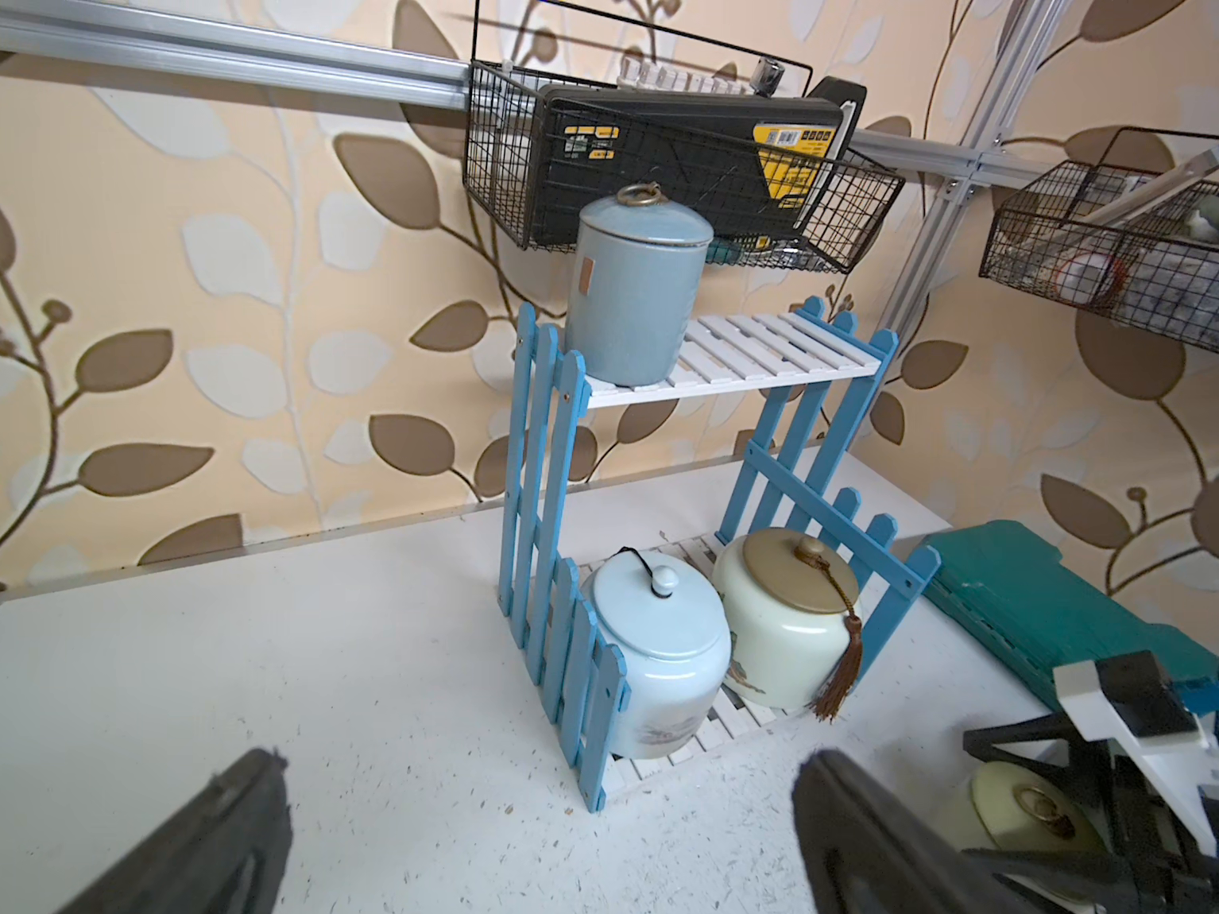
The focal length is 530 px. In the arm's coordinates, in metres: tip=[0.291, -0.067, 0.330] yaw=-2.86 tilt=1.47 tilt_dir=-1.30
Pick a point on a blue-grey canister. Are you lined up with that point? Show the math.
Blue-grey canister: pixel (640, 249)
Spot straight below the gripper: below the picture
Gap right in the picture: about 0.047 m
Gap up in the picture: about 0.253 m
Picture right, in the arm's axes = (cos(yaw), sin(yaw)) = (cos(-2.86), sin(-2.86)) = (-0.961, -0.278)
Picture up, in the arm's axes = (-sin(yaw), cos(yaw)) = (0.278, -0.961)
Move = gap right * picture right + gap up * picture up = 0.047 * (-0.961, -0.278) + 0.253 * (0.278, -0.961) = (0.025, -0.256) m
Goal = tip + move = (0.291, -0.067) + (0.025, -0.256) = (0.316, -0.323) m
Distance to move = sqrt(0.025^2 + (-0.256)^2) = 0.257 m
Lined up (within 0.02 m)? 0.257 >= 0.02, so no
